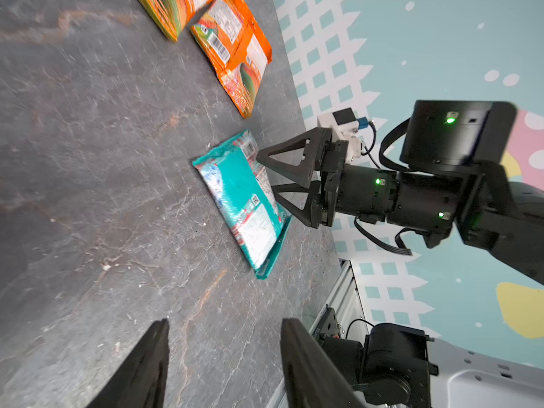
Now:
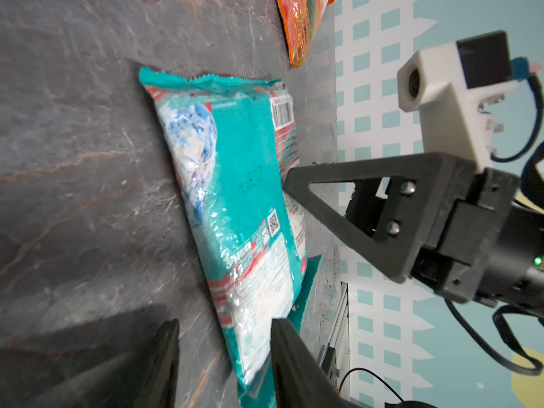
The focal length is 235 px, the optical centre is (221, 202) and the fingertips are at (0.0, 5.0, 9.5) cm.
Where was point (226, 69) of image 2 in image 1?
[195, 144]
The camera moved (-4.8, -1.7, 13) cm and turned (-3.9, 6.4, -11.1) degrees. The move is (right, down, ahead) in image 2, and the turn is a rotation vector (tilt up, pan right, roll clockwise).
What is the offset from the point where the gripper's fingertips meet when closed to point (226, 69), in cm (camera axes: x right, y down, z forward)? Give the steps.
Same point in image 1: (195, 144)
Lens distortion: small
Without the rotation = (195, 144) rotated by (3.9, -6.4, 11.1) degrees = (181, 119)
Disparity in y = 119 - 69 = 50 px
Pixels from centre = 119 - 202 = -83 px
Depth = (focal length * move down - pixels from centre * move ahead) / disparity = (235 * (-1.7) - (-83) * 13) / 50 = (-399.5 - (-1079)) / 50 = 679.5 / 50 = 13.6 cm
Right of the camera ≈ 0.3 cm
Down from the camera ≈ -7.2 cm
From the fingertips = (right, down, depth) - fingertips = (0.3, -7.2, 13.6) - (0.0, 5.0, 9.5) = (0.3, -12.2, 4.1) cm
Is that point where the fingertips would close? no
